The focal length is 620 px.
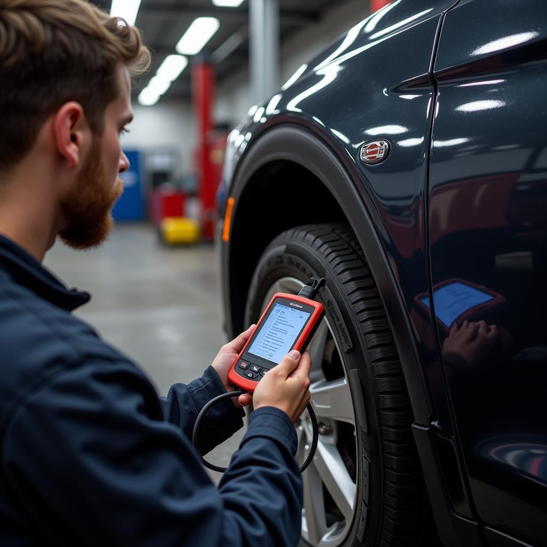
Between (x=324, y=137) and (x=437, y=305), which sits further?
(x=324, y=137)

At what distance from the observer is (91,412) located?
661 millimetres

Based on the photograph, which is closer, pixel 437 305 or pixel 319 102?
pixel 437 305

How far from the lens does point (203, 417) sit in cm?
116

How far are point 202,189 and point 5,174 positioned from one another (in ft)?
33.5

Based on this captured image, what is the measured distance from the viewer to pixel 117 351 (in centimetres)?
77

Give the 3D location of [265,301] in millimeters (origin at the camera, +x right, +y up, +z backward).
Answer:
(-22, -78, -1741)

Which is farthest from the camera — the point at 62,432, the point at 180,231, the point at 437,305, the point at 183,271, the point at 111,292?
the point at 180,231

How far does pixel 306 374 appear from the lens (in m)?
1.03

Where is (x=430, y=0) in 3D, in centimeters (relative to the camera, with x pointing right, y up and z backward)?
(31, 54, -123)

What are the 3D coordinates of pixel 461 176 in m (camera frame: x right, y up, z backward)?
(0.31, 0.16, -1.04)

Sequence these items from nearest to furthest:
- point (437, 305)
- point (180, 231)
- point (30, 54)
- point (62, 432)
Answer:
point (62, 432)
point (30, 54)
point (437, 305)
point (180, 231)

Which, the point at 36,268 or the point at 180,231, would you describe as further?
the point at 180,231

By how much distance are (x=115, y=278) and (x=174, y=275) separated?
661 millimetres

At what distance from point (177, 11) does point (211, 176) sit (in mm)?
2839

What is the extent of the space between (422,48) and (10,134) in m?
0.77

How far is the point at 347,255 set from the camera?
138 cm

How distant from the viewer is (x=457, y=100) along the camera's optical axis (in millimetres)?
1070

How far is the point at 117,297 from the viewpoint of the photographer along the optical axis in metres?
5.49

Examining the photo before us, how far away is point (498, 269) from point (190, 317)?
3.82 m

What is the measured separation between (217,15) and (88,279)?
6.34 metres

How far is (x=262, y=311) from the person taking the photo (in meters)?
1.76

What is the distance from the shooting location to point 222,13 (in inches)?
423
